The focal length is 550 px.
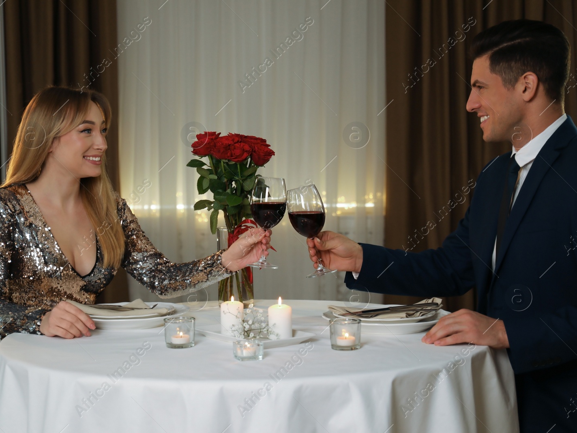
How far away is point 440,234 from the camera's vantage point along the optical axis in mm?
3982

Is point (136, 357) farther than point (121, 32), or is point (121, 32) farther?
point (121, 32)

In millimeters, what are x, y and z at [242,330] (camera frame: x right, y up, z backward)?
(-112, -275, -1327)

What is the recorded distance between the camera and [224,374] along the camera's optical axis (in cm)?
108

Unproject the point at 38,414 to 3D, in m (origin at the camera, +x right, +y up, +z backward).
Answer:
(-0.52, -0.41, -1.14)

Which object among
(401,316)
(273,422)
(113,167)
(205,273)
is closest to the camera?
(273,422)

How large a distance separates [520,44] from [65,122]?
1.59 meters

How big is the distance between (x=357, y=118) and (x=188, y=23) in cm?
141

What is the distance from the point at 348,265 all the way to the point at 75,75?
2773mm

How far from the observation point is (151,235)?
3.99 metres

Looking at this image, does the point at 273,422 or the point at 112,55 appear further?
the point at 112,55

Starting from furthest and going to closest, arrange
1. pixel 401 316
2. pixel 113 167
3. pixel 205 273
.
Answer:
pixel 113 167
pixel 205 273
pixel 401 316

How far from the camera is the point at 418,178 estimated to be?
13.1ft

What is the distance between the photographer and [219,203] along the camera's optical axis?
1809 mm

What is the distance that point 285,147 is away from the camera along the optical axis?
4.04 metres

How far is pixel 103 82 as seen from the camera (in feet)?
12.5

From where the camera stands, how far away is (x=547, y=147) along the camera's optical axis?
1.61 metres

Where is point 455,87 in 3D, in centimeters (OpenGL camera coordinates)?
(120, 92, -400)

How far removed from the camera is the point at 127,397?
1.05 m

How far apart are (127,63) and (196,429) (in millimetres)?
3445

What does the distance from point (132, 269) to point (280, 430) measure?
1.24 m

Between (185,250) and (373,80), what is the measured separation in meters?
1.85

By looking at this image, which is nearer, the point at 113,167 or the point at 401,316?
the point at 401,316
